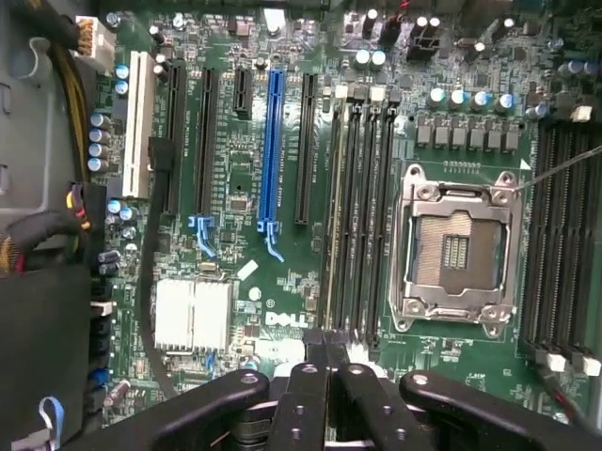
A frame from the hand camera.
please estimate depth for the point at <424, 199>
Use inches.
approx. 8.8 in

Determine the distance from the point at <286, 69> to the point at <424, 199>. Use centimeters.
approx. 11.7 cm

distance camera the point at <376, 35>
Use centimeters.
approx. 22.7 cm

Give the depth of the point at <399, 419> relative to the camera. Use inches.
approx. 3.2 in

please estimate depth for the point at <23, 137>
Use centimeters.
approx. 19.1 cm

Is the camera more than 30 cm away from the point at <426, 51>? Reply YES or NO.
NO

